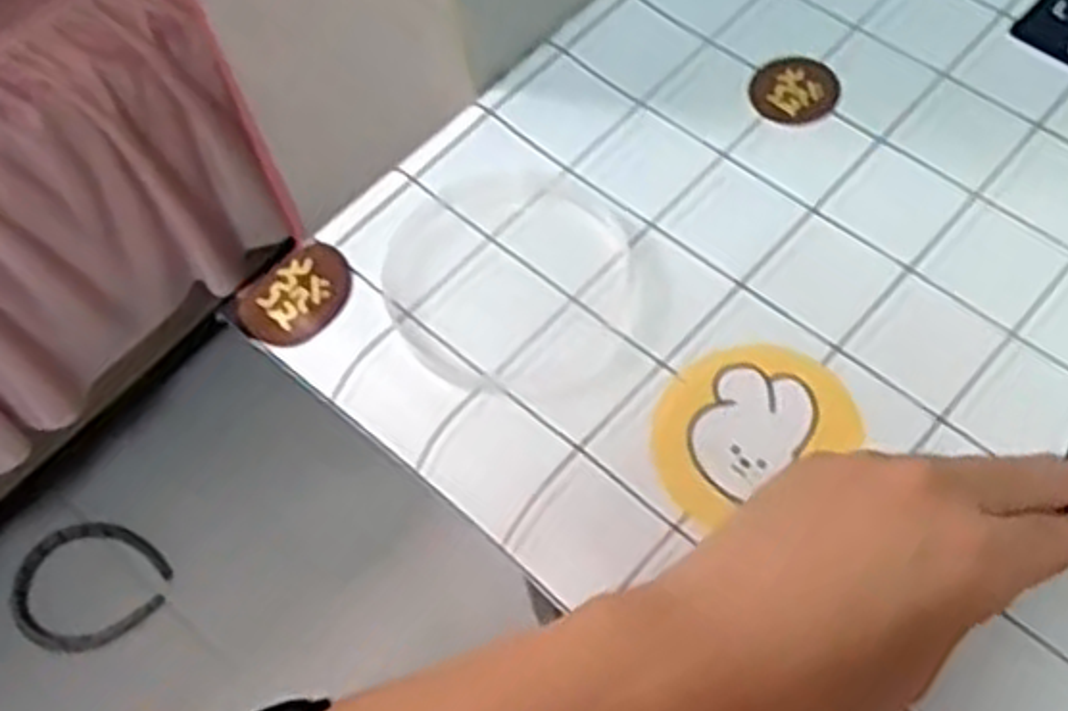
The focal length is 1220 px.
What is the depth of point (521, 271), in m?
0.497
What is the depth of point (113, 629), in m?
1.185
